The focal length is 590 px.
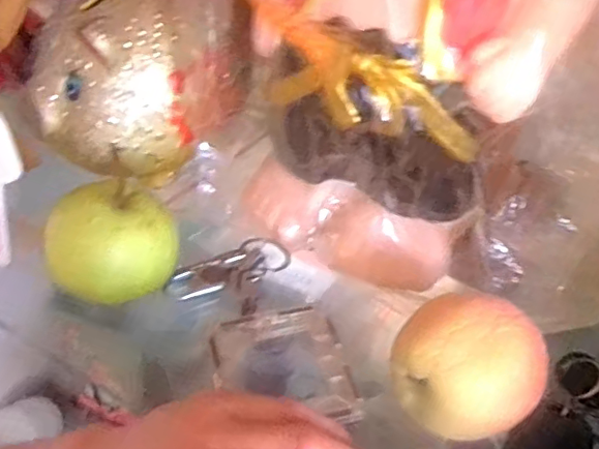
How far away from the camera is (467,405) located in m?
0.276

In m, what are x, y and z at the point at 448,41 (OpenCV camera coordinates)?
(0.072, -0.089, 0.294)

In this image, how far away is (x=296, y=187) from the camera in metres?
0.405

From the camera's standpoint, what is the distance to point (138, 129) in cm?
38.6

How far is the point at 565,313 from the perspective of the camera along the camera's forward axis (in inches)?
14.19

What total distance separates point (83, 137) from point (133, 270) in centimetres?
11.4

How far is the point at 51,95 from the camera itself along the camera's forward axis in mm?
382

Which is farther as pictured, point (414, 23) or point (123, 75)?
point (123, 75)

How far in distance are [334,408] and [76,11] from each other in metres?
0.297

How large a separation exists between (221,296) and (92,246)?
87 mm

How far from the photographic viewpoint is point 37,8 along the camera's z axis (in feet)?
1.299

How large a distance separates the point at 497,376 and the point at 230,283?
17.0 centimetres

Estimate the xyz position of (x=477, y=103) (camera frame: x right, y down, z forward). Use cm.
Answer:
(8.6, -5.8, 29.3)

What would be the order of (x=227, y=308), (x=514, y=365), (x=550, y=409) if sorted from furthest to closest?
(x=227, y=308), (x=550, y=409), (x=514, y=365)

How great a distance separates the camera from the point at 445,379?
273 mm

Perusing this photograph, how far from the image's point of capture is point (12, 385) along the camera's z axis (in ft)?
3.273

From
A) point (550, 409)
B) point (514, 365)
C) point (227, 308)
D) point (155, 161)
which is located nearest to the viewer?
point (514, 365)

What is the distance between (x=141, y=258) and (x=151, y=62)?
0.428ft

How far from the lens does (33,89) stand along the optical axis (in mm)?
385

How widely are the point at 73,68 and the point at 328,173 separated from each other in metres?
0.178

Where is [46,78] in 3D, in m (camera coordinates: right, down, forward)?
(-0.168, -0.097, 0.382)

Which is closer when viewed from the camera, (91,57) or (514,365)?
(514,365)
